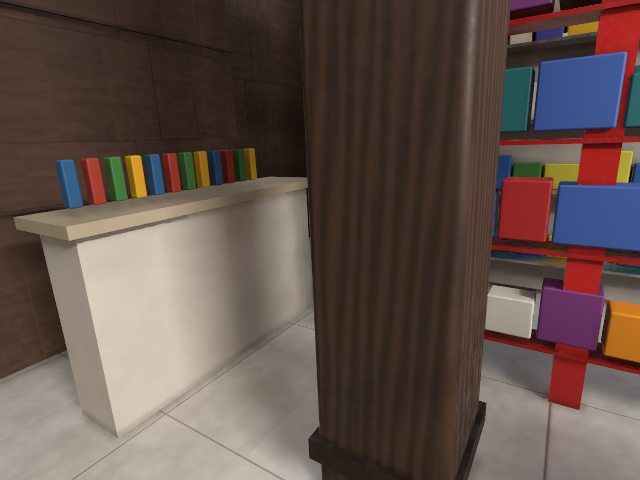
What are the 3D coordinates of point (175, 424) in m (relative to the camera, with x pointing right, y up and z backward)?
(-0.646, -0.825, -1.687)

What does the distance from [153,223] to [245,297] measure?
2.447 ft

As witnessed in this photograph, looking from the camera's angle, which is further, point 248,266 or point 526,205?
point 248,266

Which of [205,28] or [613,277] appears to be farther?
[205,28]

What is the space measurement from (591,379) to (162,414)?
2087 millimetres

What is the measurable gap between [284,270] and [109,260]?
3.823 ft

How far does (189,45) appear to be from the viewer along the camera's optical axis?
2738 millimetres

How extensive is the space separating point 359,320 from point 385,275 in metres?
0.168

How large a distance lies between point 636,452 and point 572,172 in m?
1.740

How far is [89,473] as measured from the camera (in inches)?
57.14

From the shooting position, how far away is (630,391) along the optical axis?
177.6 cm

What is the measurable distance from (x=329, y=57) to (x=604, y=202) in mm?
1207

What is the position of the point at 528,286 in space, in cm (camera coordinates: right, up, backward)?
(158.6, -35.4, -287.0)

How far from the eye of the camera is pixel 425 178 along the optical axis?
34.29 inches

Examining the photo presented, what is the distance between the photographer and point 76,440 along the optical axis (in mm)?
1619

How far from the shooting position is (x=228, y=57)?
3.053m

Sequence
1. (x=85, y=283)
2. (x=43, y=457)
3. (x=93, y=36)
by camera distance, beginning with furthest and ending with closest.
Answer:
(x=93, y=36)
(x=43, y=457)
(x=85, y=283)

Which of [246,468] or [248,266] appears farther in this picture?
[248,266]

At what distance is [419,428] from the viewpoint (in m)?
1.046

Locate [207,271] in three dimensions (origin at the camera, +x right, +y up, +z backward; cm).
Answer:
(-57.9, -16.2, -194.1)

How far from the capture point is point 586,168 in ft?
4.757

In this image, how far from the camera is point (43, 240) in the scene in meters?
1.547

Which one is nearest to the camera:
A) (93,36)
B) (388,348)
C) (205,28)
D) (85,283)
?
(388,348)
